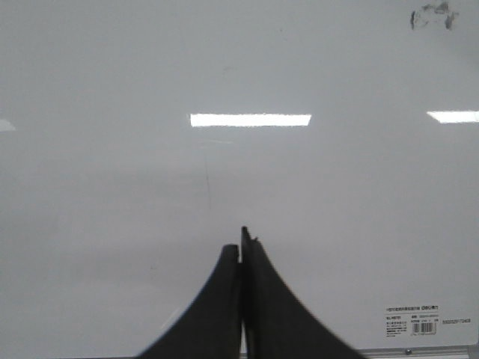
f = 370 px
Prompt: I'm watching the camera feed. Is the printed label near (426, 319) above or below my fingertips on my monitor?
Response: below

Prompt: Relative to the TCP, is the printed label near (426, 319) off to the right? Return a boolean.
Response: true

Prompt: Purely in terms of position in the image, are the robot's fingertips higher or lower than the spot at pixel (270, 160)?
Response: lower

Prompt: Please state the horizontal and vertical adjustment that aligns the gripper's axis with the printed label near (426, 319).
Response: right: 16.1 cm, down: 16.4 cm

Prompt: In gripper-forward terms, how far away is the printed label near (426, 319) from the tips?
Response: 16.1 cm

